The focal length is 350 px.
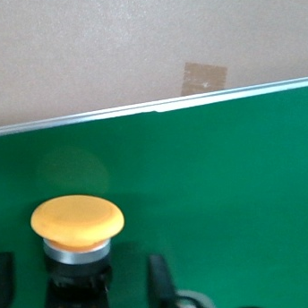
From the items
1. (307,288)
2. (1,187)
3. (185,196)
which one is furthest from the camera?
(307,288)

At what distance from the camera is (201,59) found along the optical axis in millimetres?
232

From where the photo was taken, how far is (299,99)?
17.8 cm

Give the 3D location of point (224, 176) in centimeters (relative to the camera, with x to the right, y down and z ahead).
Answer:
(3.4, 1.1, 17.6)

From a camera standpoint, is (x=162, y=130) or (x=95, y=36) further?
(x=95, y=36)

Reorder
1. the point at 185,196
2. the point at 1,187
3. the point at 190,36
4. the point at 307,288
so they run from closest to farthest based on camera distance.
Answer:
the point at 1,187
the point at 185,196
the point at 307,288
the point at 190,36

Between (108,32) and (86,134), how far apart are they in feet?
0.293

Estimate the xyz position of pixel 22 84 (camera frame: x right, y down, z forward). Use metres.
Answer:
(-0.082, -0.043, 0.206)

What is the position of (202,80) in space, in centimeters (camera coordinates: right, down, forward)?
(3.1, -4.9, 23.5)

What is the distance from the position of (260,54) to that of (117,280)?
17.2cm

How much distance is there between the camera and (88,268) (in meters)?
0.138

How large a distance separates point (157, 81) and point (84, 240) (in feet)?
0.420

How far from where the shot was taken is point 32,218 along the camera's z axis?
141 mm

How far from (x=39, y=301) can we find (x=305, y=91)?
0.166 metres

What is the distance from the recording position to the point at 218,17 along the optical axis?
0.229 metres

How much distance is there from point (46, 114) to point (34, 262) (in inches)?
3.72

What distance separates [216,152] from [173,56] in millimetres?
85

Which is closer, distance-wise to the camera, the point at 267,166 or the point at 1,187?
the point at 1,187

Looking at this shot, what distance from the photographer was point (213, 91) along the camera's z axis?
239mm

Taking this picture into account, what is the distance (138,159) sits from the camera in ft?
0.536

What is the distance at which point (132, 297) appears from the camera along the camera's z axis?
7.02 inches

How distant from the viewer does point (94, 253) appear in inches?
5.43

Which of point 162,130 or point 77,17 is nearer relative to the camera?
point 162,130
